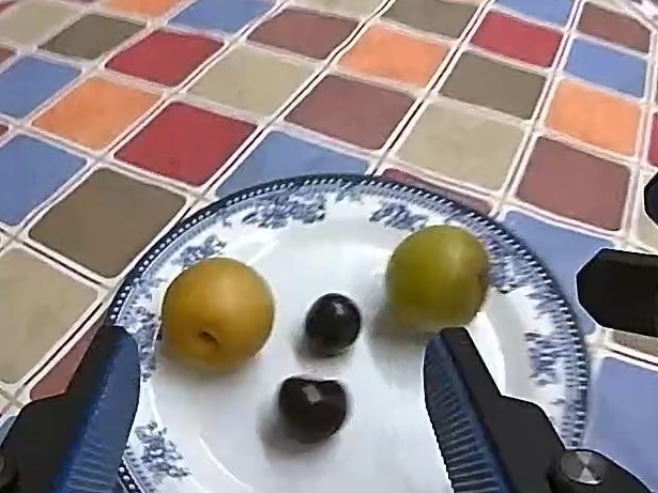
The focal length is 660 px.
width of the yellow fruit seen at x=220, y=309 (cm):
4.6
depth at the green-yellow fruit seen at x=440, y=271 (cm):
27.2
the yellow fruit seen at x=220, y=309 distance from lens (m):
0.260
